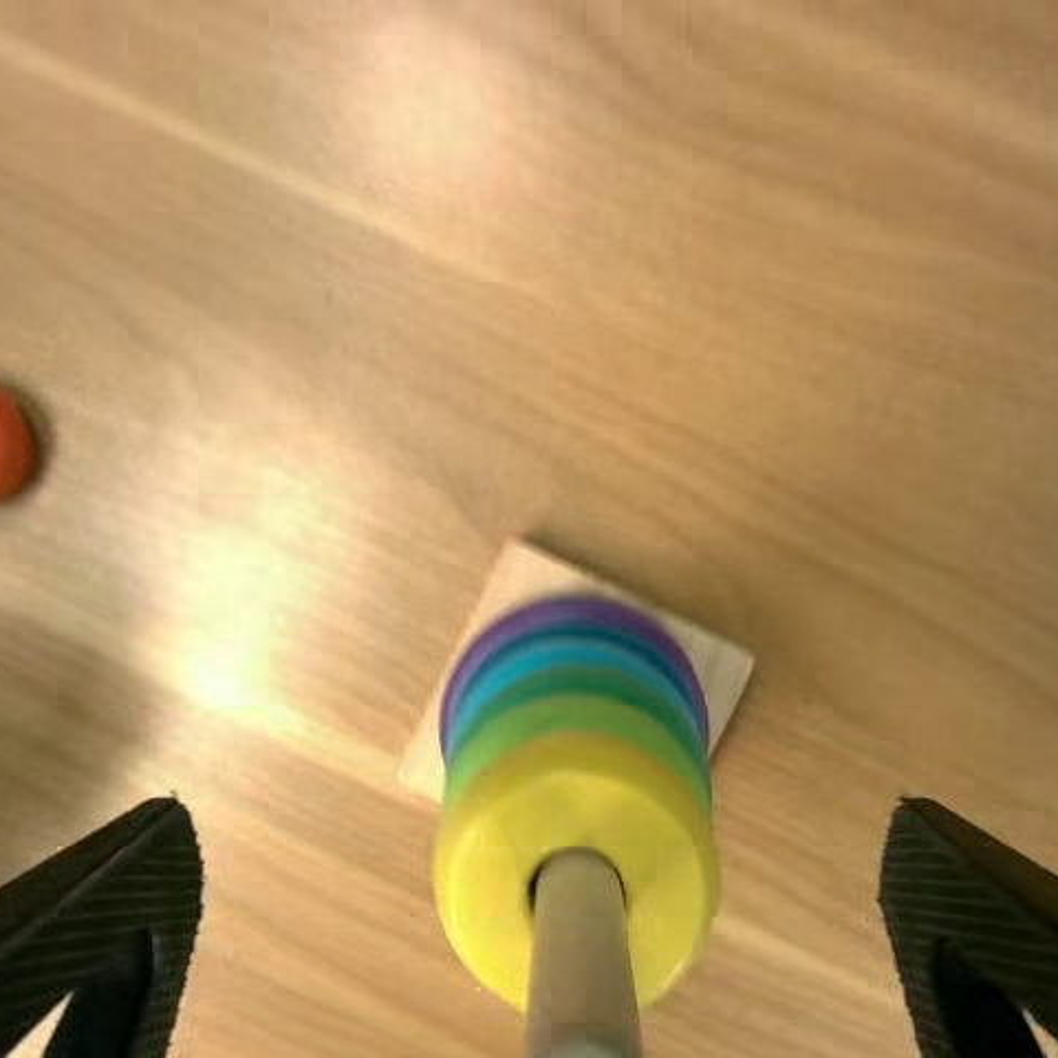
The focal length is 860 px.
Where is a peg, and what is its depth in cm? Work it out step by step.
Position in the image: (585, 962)
Endpoints: (532, 953), (629, 953)
Size in the image = 629 - 532 = 97 px
Real size: about 1.4 cm
Depth = focal length * real size / size in the image = 860 * 1.4 / 97 = 12.4 cm
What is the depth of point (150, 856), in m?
0.09
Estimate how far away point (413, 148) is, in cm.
27.5
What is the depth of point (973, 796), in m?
0.28
